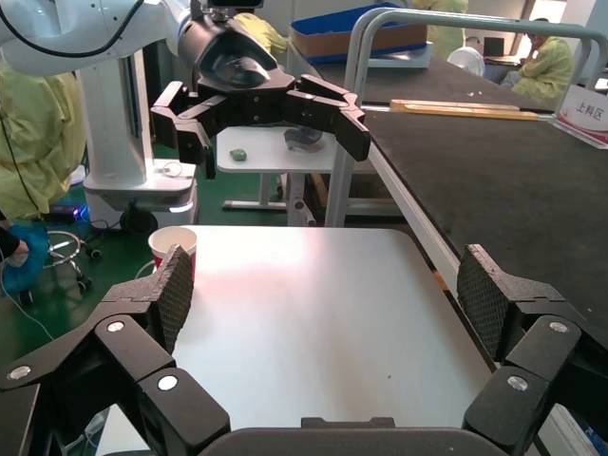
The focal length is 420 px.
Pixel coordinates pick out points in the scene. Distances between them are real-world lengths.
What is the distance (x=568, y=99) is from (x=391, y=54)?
29.56 inches

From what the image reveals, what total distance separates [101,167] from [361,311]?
183.0cm

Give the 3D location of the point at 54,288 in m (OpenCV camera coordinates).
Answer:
(-1.101, 0.266, 1.793)

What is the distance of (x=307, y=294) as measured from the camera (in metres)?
0.780

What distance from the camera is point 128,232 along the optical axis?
2.221 metres

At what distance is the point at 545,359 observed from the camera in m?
0.087

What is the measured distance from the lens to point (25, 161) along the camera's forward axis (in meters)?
1.377

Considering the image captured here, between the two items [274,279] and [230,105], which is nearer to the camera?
[230,105]

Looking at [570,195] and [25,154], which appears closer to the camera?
[570,195]

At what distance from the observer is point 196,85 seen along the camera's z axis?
0.315m

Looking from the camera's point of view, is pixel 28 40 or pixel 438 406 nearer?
pixel 28 40

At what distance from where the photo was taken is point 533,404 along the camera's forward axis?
0.245ft

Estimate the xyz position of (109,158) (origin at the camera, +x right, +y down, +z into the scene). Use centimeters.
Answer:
(-98.7, -35.5, 208.0)

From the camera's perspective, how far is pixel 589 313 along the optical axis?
0.467m

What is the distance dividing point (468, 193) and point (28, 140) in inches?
53.82

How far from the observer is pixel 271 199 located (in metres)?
2.685

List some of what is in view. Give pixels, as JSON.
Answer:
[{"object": "paper cup", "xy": [173, 238]}]

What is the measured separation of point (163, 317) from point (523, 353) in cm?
9.1
